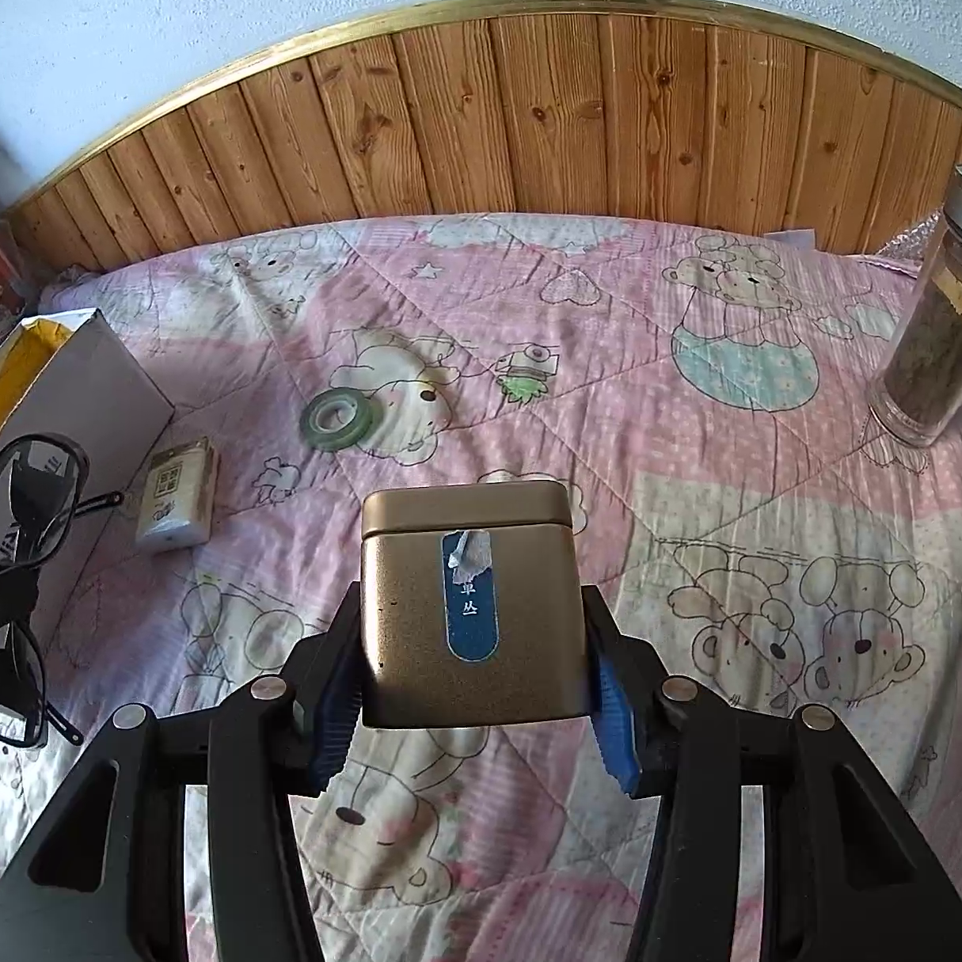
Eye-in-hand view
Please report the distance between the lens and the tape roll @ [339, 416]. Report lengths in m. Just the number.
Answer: 0.317
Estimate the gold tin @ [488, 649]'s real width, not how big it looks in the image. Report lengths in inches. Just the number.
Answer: 1.7
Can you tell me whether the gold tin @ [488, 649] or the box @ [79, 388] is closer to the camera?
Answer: gold tin
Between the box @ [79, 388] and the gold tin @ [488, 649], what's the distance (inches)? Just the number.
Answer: 13.6
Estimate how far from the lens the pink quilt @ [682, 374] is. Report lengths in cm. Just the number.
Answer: 29.4
